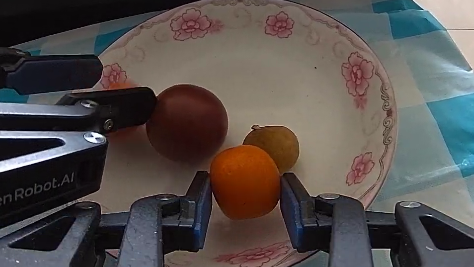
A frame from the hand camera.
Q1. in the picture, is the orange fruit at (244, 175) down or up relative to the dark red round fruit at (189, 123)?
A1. Down.

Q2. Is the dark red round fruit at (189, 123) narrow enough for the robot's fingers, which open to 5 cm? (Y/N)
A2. Y.

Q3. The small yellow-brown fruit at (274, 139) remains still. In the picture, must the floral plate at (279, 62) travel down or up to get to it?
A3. Down.

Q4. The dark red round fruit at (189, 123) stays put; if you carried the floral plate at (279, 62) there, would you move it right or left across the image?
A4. Left.

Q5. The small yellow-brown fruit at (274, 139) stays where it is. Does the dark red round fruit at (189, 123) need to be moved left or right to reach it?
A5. Right.

